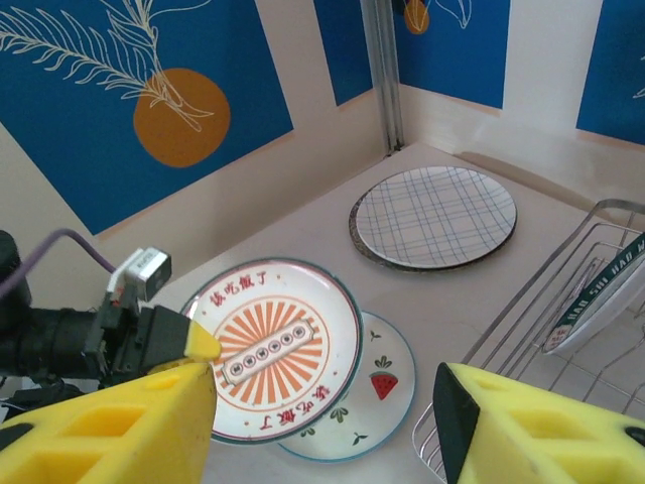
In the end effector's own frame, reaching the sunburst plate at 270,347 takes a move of 5 cm to the left, 17 cm down and 21 cm forward.
